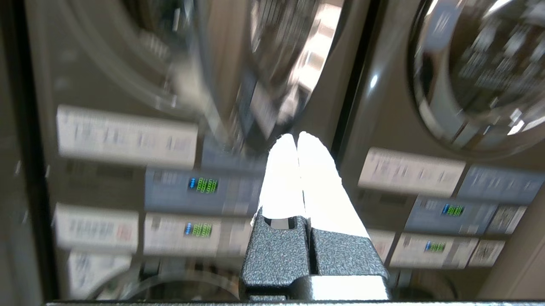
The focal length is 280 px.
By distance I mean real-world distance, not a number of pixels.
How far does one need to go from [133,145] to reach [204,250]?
0.331 metres

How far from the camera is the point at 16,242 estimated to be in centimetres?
67.6

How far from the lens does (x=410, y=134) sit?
691 mm

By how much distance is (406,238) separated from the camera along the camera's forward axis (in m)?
0.818

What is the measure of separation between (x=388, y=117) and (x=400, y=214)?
29.5cm

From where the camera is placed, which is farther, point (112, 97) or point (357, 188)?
point (357, 188)

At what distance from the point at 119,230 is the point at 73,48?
0.419 meters

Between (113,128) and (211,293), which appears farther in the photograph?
(211,293)

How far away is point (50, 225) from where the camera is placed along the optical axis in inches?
28.67

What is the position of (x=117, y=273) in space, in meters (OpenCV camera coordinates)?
(-0.415, 0.317, 0.732)

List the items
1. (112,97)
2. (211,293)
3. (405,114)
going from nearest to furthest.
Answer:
1. (112,97)
2. (405,114)
3. (211,293)

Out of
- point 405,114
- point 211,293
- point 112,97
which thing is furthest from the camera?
point 211,293

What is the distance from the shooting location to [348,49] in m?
0.633

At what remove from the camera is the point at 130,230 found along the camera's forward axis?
27.04 inches

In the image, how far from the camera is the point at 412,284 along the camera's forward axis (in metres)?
0.902

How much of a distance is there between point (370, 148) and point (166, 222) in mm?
542

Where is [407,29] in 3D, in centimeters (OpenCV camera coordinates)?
(29.2, -27.2, 60.7)

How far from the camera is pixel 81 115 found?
0.571 m

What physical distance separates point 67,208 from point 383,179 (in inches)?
30.74

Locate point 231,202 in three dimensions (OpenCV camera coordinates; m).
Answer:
(-0.106, 0.125, 0.704)

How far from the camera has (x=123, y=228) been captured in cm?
68.2

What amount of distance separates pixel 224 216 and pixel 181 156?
0.195 meters

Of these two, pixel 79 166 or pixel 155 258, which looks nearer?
pixel 79 166
